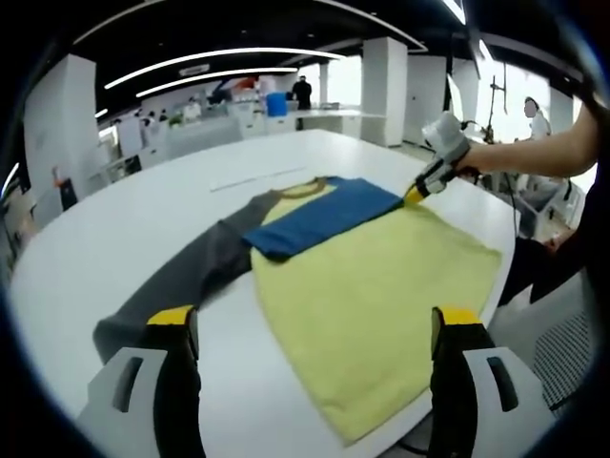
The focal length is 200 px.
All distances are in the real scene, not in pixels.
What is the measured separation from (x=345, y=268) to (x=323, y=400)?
0.171 metres

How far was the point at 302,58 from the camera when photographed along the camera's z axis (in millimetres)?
4495

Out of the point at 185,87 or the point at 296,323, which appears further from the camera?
the point at 185,87

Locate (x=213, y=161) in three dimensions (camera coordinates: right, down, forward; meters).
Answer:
(-0.390, -0.249, 0.691)

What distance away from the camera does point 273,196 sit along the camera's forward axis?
421mm

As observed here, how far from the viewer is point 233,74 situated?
445.0 centimetres

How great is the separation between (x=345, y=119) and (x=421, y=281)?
3.035 m

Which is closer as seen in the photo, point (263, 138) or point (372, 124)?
point (263, 138)

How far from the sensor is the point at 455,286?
0.744 feet

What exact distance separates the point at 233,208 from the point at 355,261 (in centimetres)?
26.8

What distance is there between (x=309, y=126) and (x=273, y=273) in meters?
3.214

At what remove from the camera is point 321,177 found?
49.5 centimetres

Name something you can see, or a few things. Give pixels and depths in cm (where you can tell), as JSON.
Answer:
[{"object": "garment", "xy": [372, 286], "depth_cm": 24.2}, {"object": "blue sleeve", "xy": [319, 218], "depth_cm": 34.5}, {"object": "white table", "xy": [114, 229]}, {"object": "grey sleeve", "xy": [181, 277], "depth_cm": 24.8}]

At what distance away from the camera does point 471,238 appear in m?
0.303

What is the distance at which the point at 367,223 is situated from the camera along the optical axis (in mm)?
341

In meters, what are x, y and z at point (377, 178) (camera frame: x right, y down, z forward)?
(0.173, -0.126, 0.513)

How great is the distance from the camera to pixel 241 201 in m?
0.419

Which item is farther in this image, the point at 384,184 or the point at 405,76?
the point at 405,76
